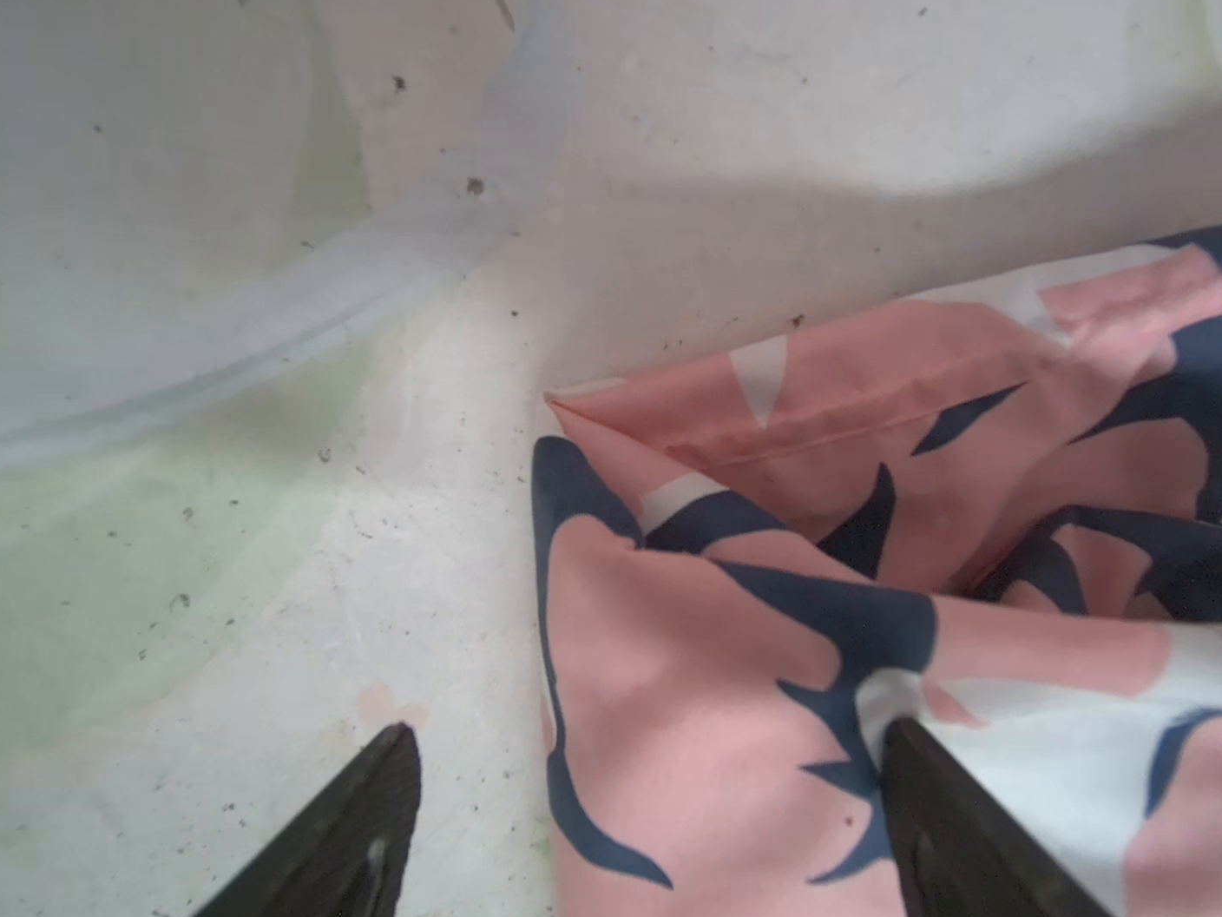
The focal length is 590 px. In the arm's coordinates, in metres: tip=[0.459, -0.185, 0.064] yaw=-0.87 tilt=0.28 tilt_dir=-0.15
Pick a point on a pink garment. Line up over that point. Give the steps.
Pink garment: pixel (921, 510)
Going straight down, the gripper lands at: (605, 594)
Offset right in the image ≈ 0.069 m
Offset up in the image ≈ 0.023 m
Image right, in the arm's axes = (cos(yaw), sin(yaw)) = (cos(-0.87), sin(-0.87)) = (0.645, -0.764)
Image up, in the arm's axes = (-sin(yaw), cos(yaw)) = (0.764, 0.645)
Move = offset right * image right + offset up * image up = 0.069 * (0.645, -0.764) + 0.023 * (0.764, 0.645) = (0.062, -0.038) m
New position = tip + move = (0.459, -0.185) + (0.062, -0.038) = (0.521, -0.223) m
Length of the move = sqrt(0.062^2 + (-0.038)^2) = 0.073 m
Lined up already (within 0.02 m)? 0.073 >= 0.02, so no
